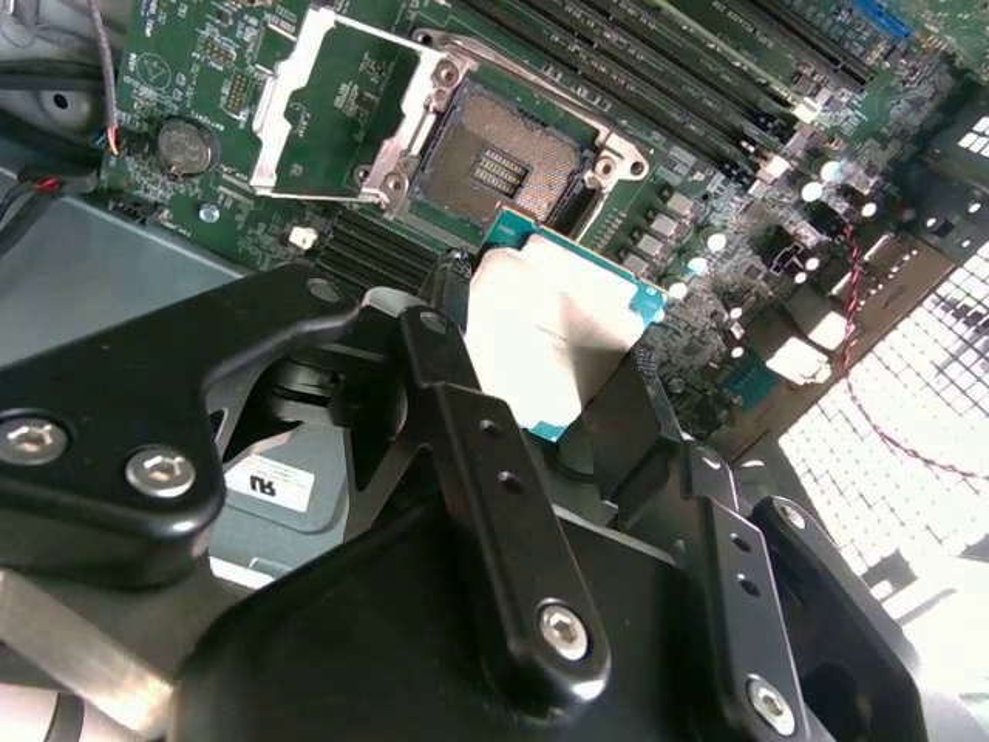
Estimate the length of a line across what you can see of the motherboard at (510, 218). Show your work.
Real size ~ 32.0 cm
Endpoints: (136, 218), (915, 218)
Apparent size = 915 - 136 = 779 px
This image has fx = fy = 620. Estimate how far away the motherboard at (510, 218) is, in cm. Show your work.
Depth = focal length * real size / apparent size = 620 * 32.0 / 779 = 25.5 cm
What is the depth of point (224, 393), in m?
0.083
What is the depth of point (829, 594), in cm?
10.1
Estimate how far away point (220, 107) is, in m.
0.234
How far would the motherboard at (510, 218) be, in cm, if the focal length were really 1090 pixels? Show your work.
Depth = focal length * real size / apparent size = 1090 * 32.0 / 779 = 44.8 cm
